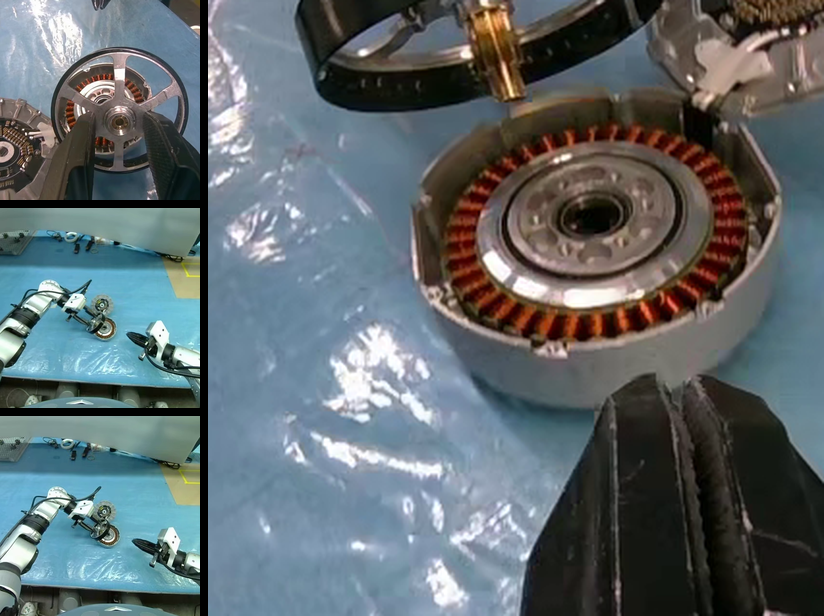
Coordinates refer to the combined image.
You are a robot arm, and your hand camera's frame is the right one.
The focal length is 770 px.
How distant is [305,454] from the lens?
20.4cm

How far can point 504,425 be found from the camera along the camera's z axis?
19.7 cm

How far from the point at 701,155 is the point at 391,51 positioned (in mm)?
85

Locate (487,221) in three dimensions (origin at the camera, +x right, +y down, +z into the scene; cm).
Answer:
(-0.7, -2.2, 20.0)

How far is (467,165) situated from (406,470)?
8.5 centimetres

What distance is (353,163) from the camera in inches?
10.83

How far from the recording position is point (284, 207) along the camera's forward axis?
0.266 m

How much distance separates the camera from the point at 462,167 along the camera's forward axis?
0.215 meters

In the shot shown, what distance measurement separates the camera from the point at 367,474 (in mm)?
196

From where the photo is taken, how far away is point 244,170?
284mm

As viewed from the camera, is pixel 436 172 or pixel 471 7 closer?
pixel 471 7

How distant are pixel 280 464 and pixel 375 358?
0.037m

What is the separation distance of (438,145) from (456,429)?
0.376 ft

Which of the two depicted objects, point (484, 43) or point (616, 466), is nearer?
point (616, 466)

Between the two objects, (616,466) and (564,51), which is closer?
(616,466)

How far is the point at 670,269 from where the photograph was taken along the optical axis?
0.178 meters

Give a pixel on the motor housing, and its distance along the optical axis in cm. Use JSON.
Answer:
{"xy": [598, 248], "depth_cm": 18.7}

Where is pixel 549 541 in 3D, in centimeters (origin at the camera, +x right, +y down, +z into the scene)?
(0.3, 2.2, 7.1)
